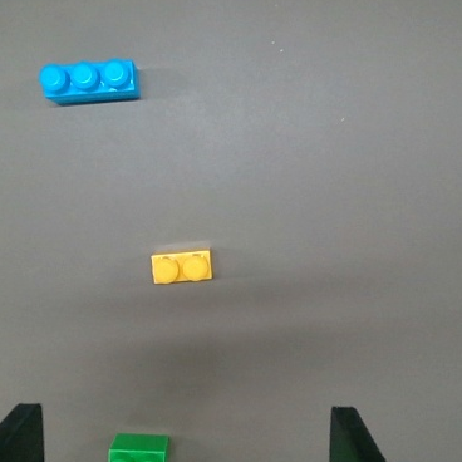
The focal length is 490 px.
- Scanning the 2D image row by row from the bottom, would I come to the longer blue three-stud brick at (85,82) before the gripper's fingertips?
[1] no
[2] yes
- 1
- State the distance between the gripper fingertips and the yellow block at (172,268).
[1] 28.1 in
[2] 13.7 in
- 2
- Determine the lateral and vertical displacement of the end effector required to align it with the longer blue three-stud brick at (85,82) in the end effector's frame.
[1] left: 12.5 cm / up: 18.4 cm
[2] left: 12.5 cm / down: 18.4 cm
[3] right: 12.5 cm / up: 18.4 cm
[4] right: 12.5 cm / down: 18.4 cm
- 1
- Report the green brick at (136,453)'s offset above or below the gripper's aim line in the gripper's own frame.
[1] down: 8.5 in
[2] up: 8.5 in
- 1
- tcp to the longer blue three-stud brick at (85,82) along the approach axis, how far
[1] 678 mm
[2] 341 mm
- 2
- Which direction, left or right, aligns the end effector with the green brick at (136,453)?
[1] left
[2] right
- 1
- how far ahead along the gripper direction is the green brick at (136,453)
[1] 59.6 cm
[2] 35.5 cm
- 2
